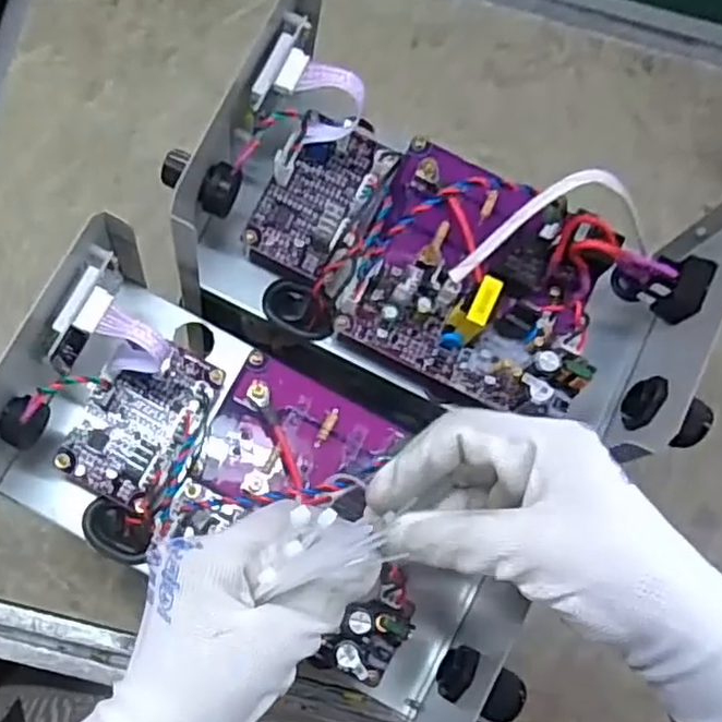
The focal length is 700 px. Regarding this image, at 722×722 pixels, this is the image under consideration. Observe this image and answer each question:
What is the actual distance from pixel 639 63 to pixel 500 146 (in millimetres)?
160

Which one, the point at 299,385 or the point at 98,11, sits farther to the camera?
the point at 98,11

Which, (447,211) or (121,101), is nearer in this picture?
(447,211)

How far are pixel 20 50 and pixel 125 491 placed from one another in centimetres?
45.4

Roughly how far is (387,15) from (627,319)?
14.34 inches

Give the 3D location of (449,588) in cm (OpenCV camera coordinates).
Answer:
(5.1, 13.9, 41.1)

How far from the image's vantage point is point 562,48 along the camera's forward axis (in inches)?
28.27

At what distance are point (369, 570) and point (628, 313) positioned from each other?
0.950 feet

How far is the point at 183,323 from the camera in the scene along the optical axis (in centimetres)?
41.9

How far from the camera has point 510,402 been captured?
0.417m

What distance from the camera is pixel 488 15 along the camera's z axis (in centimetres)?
71.3

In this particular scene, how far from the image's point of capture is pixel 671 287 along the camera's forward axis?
1.381 feet

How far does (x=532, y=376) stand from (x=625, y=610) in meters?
0.167

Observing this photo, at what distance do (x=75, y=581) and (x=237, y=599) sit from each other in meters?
0.301

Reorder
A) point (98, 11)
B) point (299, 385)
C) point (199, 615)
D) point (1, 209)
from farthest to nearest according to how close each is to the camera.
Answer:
1. point (98, 11)
2. point (1, 209)
3. point (299, 385)
4. point (199, 615)

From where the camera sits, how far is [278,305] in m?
0.437

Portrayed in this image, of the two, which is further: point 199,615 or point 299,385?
point 299,385

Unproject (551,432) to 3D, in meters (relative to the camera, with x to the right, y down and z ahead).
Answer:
(0.070, 0.031, 0.280)

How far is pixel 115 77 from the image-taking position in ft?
2.058

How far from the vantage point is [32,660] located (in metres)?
0.458

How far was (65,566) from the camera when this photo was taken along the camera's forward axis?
1.592ft

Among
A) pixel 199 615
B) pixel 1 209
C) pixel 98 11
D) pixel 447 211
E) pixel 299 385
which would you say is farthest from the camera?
pixel 98 11

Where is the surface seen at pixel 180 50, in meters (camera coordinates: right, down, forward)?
(-0.161, -0.255, 0.643)
